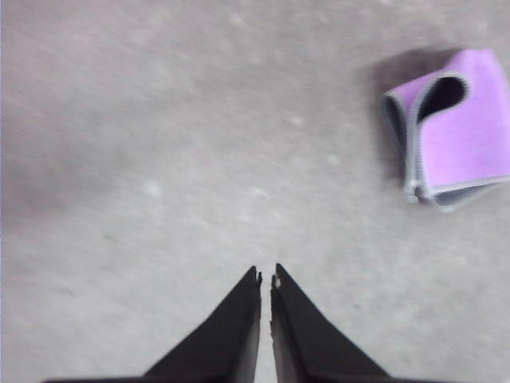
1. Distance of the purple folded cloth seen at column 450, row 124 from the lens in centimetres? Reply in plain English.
In camera coordinates, the purple folded cloth seen at column 450, row 124 has a depth of 32.6 cm.
